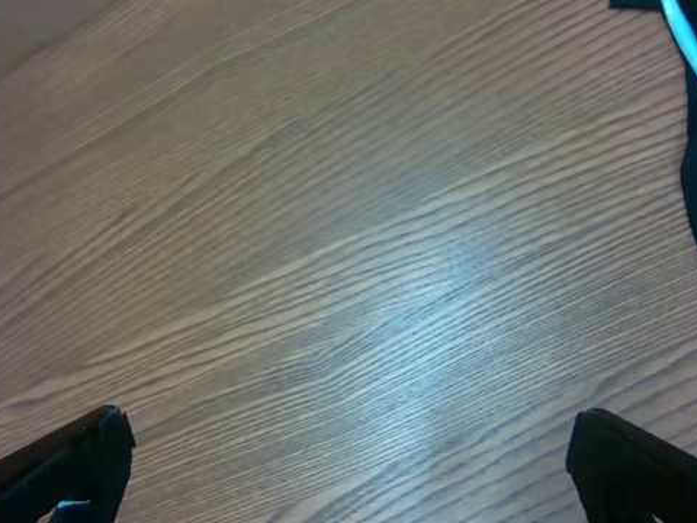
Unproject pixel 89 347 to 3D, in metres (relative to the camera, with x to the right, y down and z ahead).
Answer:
(-0.223, 0.074, 0.404)

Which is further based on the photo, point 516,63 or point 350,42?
point 350,42

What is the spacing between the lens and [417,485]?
12.13 inches

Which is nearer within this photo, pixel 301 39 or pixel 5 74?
pixel 301 39

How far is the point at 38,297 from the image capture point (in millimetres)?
433

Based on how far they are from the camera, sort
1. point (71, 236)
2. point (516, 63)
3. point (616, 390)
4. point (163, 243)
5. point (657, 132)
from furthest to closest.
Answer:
point (71, 236)
point (163, 243)
point (516, 63)
point (657, 132)
point (616, 390)

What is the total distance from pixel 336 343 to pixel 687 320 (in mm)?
230

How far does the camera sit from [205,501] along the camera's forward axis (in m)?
0.342

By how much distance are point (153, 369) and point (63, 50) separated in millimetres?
385

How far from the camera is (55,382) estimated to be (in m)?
0.403

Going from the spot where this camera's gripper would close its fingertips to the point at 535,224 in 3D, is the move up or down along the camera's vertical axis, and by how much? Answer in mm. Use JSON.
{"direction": "up", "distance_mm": 61}

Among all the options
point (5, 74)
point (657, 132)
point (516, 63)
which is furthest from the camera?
point (5, 74)

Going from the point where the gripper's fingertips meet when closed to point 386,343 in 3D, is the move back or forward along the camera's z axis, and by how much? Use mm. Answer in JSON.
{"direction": "forward", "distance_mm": 243}

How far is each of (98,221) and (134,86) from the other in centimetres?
14.5

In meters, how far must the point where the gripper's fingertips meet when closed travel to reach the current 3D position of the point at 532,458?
0.248

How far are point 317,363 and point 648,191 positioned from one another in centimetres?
26.1

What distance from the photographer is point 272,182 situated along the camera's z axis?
0.400 meters

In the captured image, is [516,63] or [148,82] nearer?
[516,63]

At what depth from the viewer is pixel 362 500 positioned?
315 millimetres

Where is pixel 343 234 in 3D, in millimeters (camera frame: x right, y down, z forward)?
(-4, -21, 370)

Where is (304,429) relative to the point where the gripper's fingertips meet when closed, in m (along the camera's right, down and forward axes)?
(-0.032, 0.086, 0.242)

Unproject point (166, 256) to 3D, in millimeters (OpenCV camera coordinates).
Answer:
(-158, -4, 408)

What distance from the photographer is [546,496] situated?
0.287 m

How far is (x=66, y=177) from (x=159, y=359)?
0.221m

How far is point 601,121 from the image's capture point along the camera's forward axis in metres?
0.340

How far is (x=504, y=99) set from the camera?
36.5cm

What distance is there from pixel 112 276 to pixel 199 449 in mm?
173
